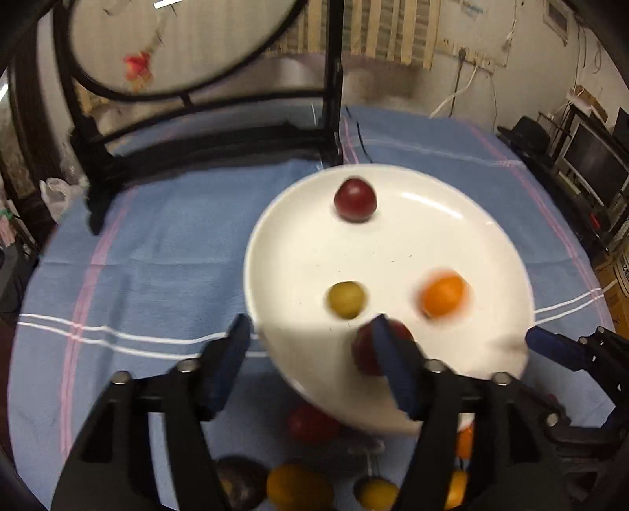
Teleop here, how wide is the small yellow fruit @ <346, 300> so I can set the jaws? 3 centimeters
How far back from the lens is the white plate @ <433, 244>? 22 centimeters
In three-dimensional space, how far apart are the white plate @ <433, 244> and the dark red plum @ <364, 350>? 15 centimeters
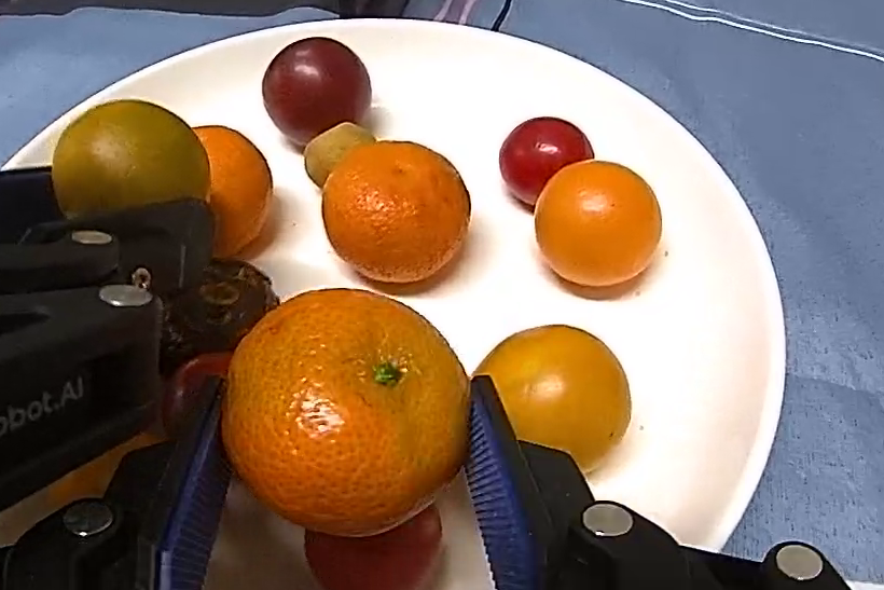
Teleop here, how wide is the orange mandarin @ <347, 414> so I can set the jaws? 4 centimeters
How far back from the lens is the white plate @ <714, 355>? 16 centimeters
In three-dimensional space, how far apart are the orange mandarin @ <347, 414> and the white plate @ <714, 355>? 12 centimeters
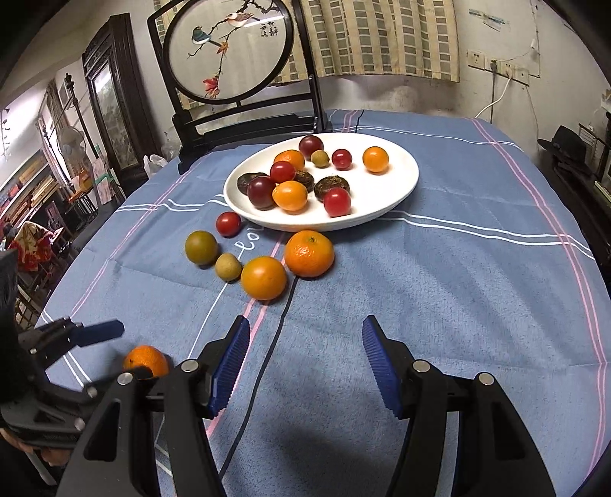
Teleop here, how wide is the mandarin @ <309, 252> so I can set the jaws? 4 centimeters
How far back from the lens is the white plate @ <401, 168>? 29 centimeters
In three-dimensional space, how far apart are the red tomato @ <228, 223> and the dark chair @ <244, 122>? 33 centimeters
